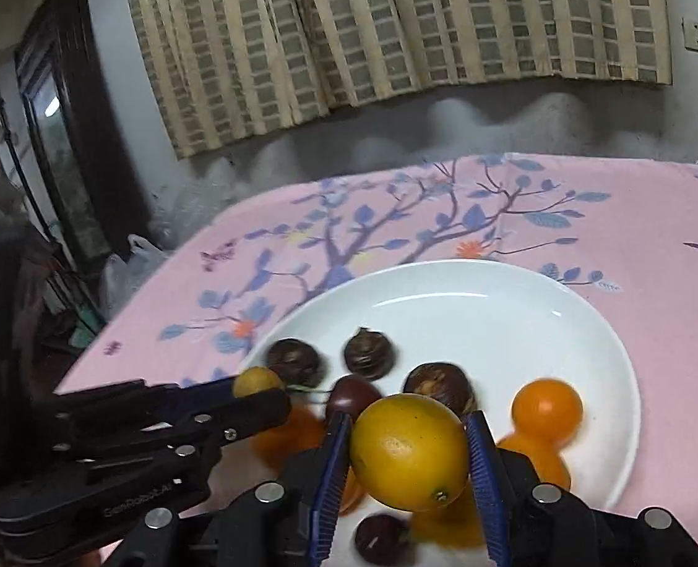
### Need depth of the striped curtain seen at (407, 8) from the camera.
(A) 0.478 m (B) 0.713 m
(B)

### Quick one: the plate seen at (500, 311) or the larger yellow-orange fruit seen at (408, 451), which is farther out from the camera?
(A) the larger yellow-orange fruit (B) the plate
(B)

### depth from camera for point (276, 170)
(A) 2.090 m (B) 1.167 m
(B)

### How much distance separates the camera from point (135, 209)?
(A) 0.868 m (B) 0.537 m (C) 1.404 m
(C)

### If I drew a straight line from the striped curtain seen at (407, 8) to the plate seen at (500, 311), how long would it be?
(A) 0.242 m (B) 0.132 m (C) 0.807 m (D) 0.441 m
(C)

